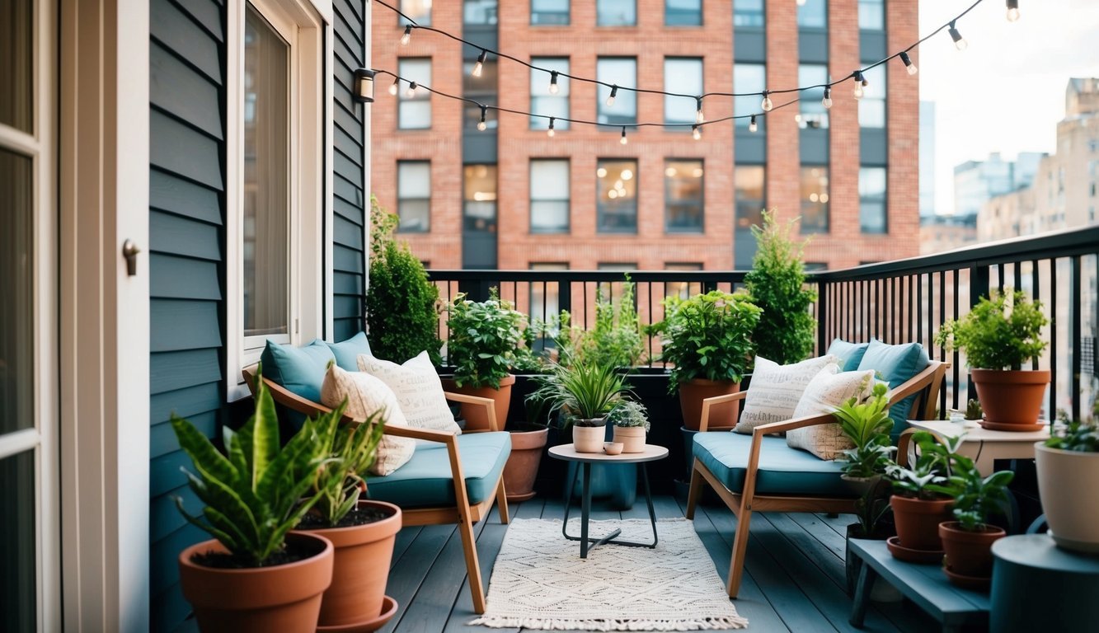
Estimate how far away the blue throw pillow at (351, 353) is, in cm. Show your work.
Edge pixels: (334, 359), (370, 346)
Real size ≈ 16.2 cm
Apparent size = √((370 − 334)² + (359 − 346)²) = 38 px
Focal length ≈ 810 px
Distance = focal length × real size ÷ apparent size = 810 × 16.2 ÷ 38 = 345.3 cm
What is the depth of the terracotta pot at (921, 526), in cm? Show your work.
Edge pixels: (890, 506), (952, 506)
Real size ≈ 18.5 cm
Apparent size = 952 − 890 = 62 px
Distance = focal length × real size ÷ apparent size = 810 × 18.5 ÷ 62 = 241.7 cm
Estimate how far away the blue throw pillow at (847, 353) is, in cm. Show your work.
Edge pixels: (826, 352), (865, 352)
Real size ≈ 17.5 cm
Apparent size = 865 − 826 = 39 px
Distance = focal length × real size ÷ apparent size = 810 × 17.5 ÷ 39 = 363.5 cm
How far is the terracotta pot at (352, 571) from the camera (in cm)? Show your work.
Edge pixels: (360, 500), (360, 624)
Real size ≈ 33.4 cm
Apparent size = 624 − 500 = 124 px
Distance = focal length × real size ÷ apparent size = 810 × 33.4 ÷ 124 = 218.2 cm
